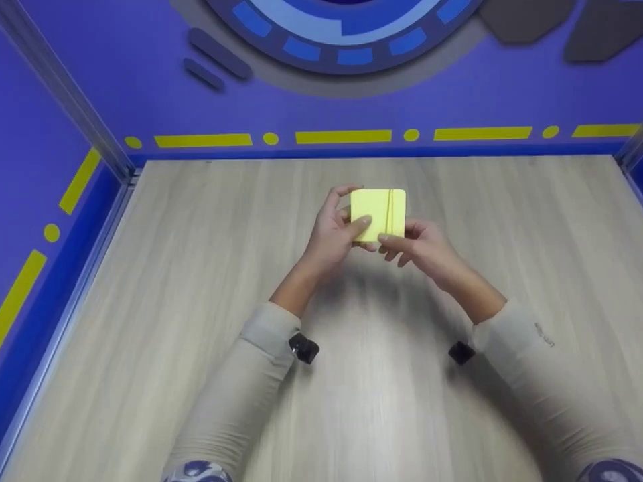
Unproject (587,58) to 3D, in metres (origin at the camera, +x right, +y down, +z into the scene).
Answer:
(0.495, -0.340, 0.621)

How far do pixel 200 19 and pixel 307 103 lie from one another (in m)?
0.24

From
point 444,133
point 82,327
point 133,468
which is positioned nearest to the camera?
point 133,468

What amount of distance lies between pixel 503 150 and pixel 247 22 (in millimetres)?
609

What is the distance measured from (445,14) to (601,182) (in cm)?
50.3

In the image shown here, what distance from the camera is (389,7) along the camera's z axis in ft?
1.91

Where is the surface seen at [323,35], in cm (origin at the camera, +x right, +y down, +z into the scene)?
(0.3, -36.4, 62.0)

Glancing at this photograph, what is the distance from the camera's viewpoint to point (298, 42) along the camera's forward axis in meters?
0.64

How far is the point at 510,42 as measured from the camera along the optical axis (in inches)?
23.94

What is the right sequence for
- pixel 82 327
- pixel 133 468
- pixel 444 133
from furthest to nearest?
pixel 444 133, pixel 82 327, pixel 133 468

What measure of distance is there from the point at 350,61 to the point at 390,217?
328 mm

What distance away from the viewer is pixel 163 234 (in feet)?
2.49

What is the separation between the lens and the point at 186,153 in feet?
2.80

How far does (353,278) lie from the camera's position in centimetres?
66.1

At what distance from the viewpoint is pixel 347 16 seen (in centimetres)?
59.8

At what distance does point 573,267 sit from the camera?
2.106ft

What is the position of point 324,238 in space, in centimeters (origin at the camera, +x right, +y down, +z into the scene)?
(0.5, -0.4, 50.8)

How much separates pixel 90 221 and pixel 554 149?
106.3 centimetres

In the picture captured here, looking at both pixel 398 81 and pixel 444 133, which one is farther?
pixel 444 133

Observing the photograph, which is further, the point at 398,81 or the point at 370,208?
the point at 398,81

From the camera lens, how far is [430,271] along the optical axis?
48.4cm

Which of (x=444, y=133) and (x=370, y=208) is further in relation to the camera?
(x=444, y=133)

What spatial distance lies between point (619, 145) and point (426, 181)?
471 mm
